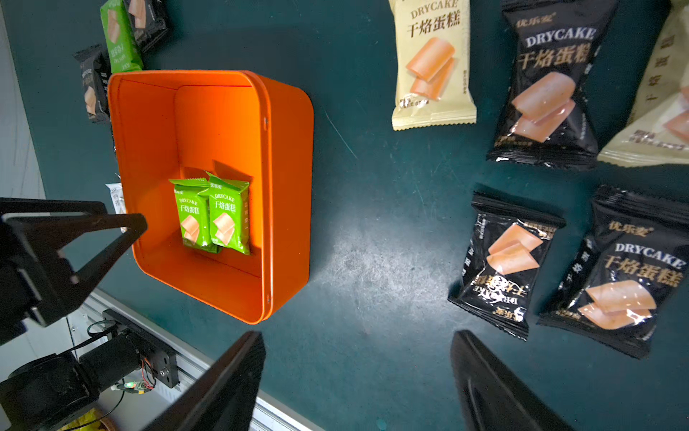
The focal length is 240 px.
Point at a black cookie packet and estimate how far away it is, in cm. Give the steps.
Pixel: (510, 240)
Endpoints: (482, 318), (520, 206)
Span in the image = √((520 − 482)² + (318 − 206)²) = 118 px
Actual span ≈ 7.8 cm
Distance = focal length × actual span / span in the image = 240 × 7.8 / 118 = 15.9 cm
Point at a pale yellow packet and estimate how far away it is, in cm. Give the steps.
Pixel: (434, 101)
Endpoints: (398, 65), (469, 63)
Span in the image = √((469 − 398)² + (65 − 63)²) = 71 px
Actual span ≈ 4.3 cm
Distance = focal length × actual span / span in the image = 240 × 4.3 / 71 = 14.5 cm
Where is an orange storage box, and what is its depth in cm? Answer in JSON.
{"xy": [226, 123], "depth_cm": 25.3}
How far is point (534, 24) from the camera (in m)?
0.126
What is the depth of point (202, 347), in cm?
36.2
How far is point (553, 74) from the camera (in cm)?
12.4
